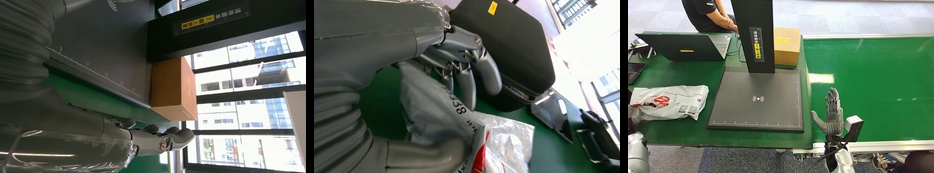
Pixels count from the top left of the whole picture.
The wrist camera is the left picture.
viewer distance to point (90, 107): 34.1 cm
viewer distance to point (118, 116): 42.1 cm
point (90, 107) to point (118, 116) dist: 9.6 cm
